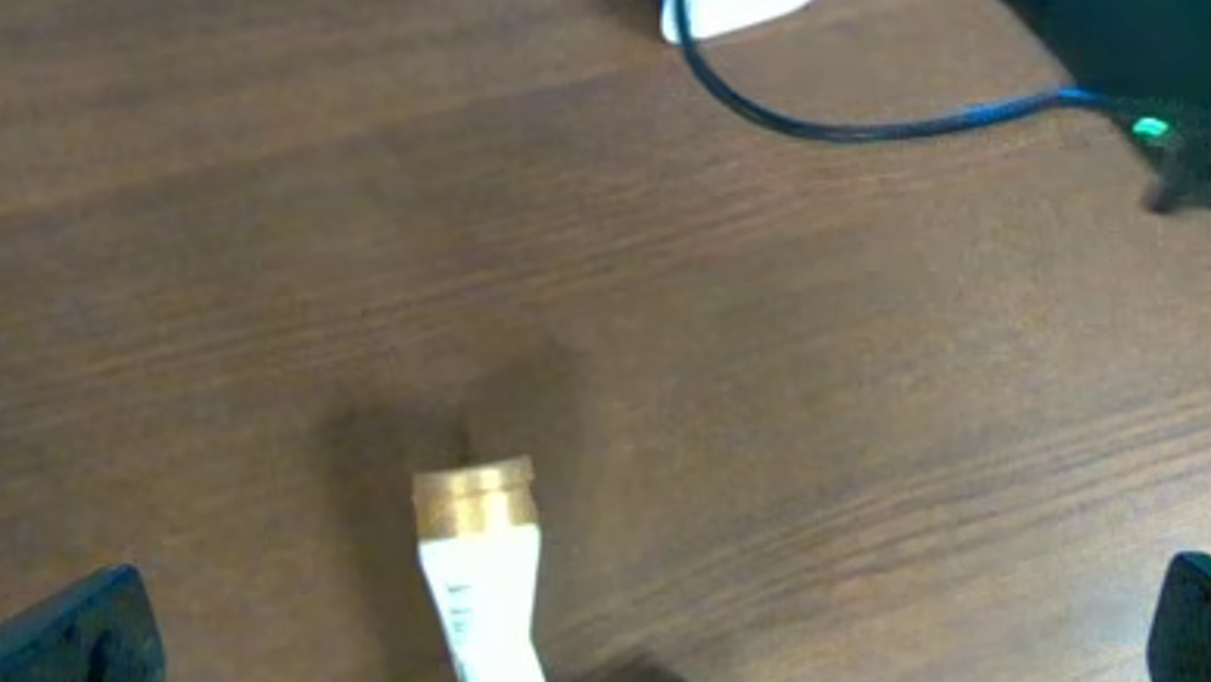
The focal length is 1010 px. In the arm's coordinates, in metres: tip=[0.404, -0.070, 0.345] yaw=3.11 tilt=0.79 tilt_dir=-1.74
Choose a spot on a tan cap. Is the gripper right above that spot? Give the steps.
Tan cap: at (477, 502)
Going straight down, the gripper lands at: (541, 607)
Gap right in the image: about -0.027 m
Gap up in the image: about 0.037 m
Image right, in the arm's axes = (cos(yaw), sin(yaw)) = (cos(3.11), sin(3.11)) = (-1.000, 0.032)
Image up, in the arm's axes = (-sin(yaw), cos(yaw)) = (-0.032, -1.000)
Move = gap right * image right + gap up * image up = -0.027 * (-1.000, 0.032) + 0.037 * (-0.032, -1.000) = (0.026, -0.038) m
New position = tip + move = (0.404, -0.070) + (0.026, -0.038) = (0.430, -0.108) m
Distance to move = sqrt(0.026^2 + (-0.038)^2) = 0.046 m
Lined up (within 0.02 m)? 0.046 >= 0.02, so no
